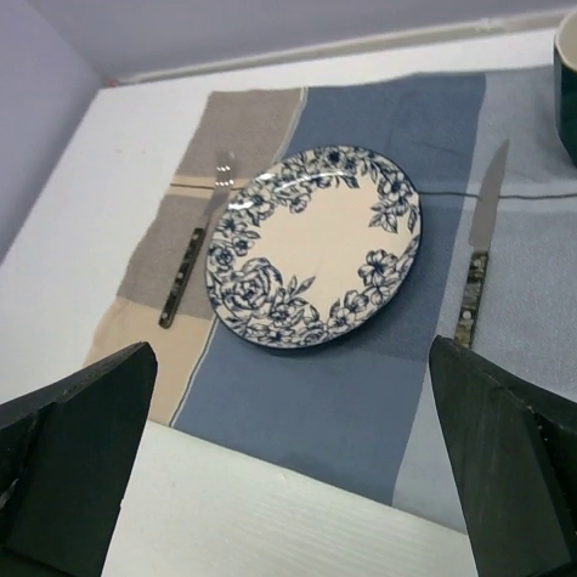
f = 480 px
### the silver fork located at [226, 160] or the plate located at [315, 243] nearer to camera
plate

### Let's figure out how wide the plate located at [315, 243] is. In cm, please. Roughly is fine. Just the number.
21

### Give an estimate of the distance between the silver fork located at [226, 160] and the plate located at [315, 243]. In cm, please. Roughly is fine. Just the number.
18

